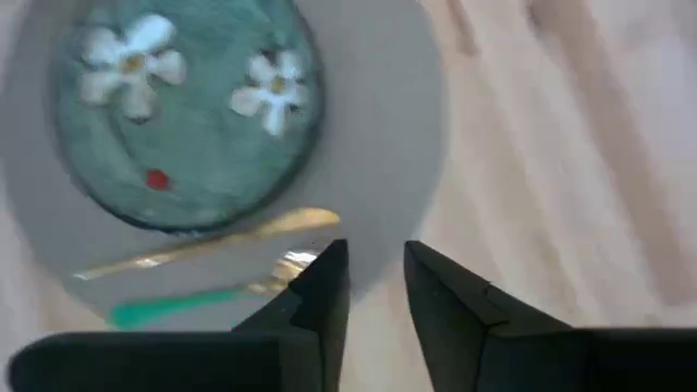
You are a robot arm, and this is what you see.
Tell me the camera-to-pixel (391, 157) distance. 278 mm
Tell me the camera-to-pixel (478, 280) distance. 77 mm
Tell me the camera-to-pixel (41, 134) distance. 301 mm
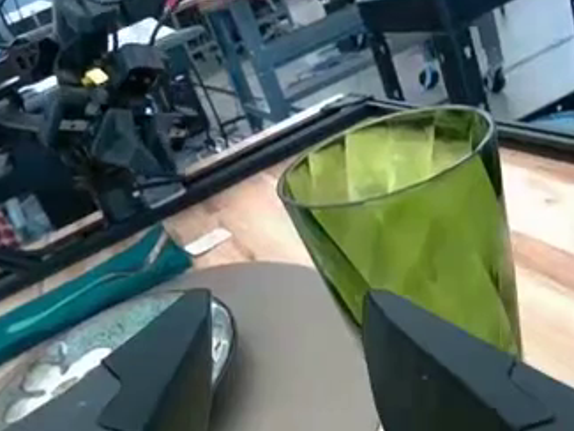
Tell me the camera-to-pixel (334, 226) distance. 185 mm
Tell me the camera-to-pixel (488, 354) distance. 80 mm
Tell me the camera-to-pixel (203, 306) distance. 96 mm
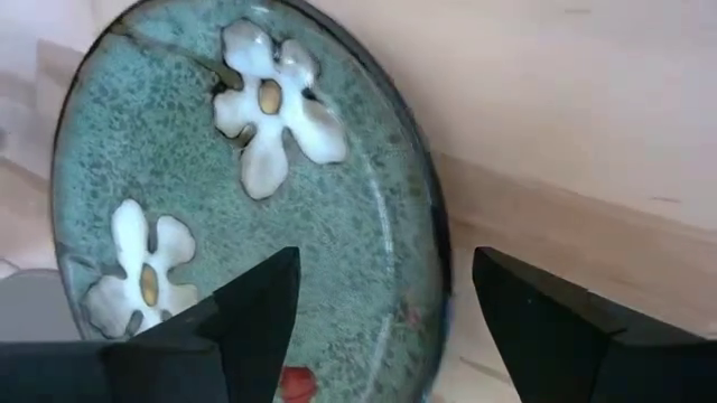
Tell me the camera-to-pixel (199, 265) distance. 181 mm
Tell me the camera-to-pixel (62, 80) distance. 226 mm
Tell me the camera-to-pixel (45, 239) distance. 257 mm
